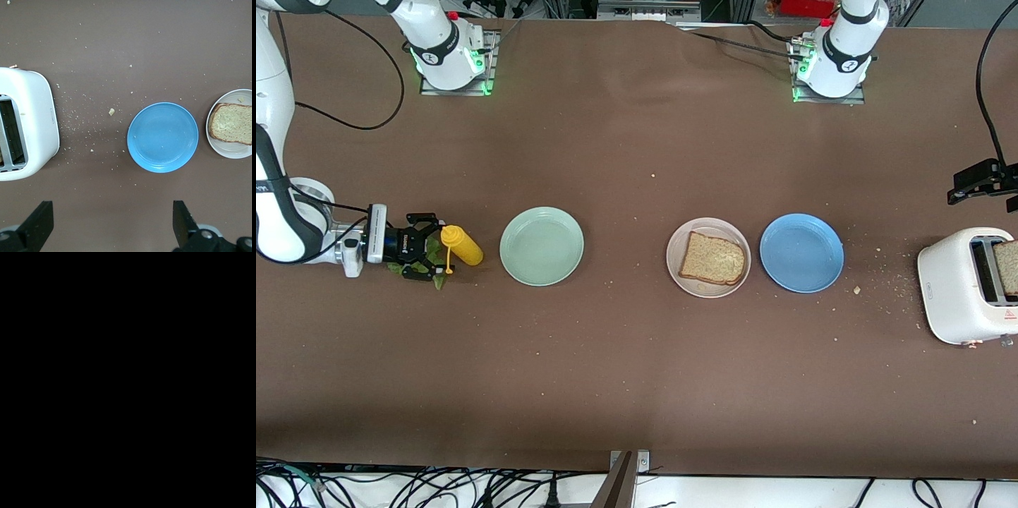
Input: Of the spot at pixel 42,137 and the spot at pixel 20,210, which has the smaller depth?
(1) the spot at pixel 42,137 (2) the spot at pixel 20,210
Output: (1)
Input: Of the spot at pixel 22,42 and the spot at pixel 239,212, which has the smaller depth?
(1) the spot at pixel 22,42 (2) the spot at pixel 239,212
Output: (1)
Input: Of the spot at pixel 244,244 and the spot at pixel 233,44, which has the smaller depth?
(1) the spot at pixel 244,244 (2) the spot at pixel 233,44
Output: (1)
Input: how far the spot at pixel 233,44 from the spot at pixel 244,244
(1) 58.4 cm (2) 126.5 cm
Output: (1)
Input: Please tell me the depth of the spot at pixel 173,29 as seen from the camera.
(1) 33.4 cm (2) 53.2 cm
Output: (2)
